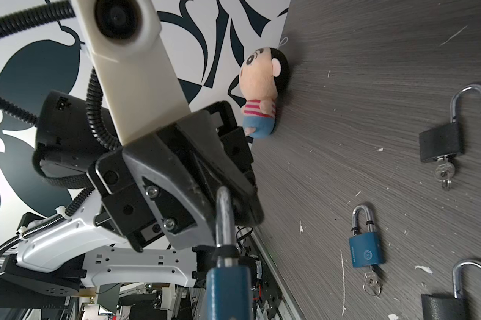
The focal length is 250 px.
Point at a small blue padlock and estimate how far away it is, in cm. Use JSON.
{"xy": [367, 256], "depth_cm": 29.4}
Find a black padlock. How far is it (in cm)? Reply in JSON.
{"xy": [445, 309], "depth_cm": 21.5}
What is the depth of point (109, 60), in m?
0.13
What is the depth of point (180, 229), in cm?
14.8
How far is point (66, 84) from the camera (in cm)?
59.7
